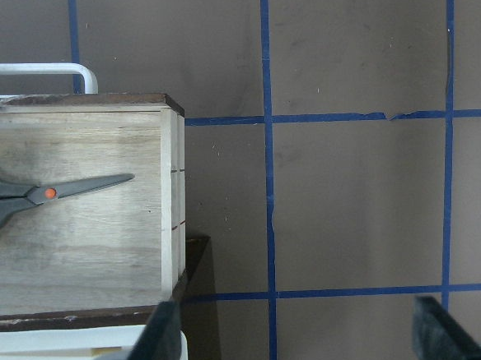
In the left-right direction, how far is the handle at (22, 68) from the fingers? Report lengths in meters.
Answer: Left: 0.235m
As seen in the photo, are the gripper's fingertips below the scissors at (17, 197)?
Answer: Yes
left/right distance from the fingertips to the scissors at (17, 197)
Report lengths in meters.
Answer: Left: 0.258m
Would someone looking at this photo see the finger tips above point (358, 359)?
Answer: Yes
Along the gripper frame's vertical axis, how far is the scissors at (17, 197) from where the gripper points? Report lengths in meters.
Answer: Up: 0.006m
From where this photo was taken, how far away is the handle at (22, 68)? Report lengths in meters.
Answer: 0.348m
